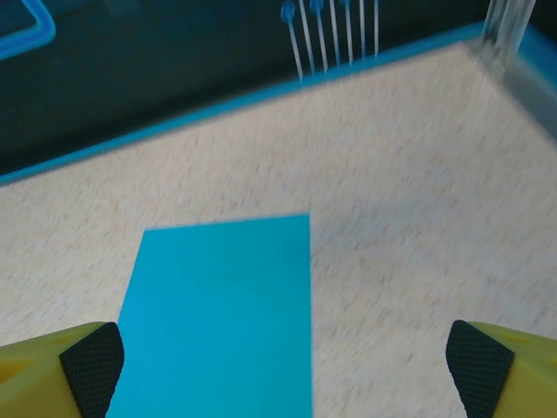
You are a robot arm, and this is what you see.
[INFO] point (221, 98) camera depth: 49.5 cm.
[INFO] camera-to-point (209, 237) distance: 36.0 cm.
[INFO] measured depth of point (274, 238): 34.1 cm.
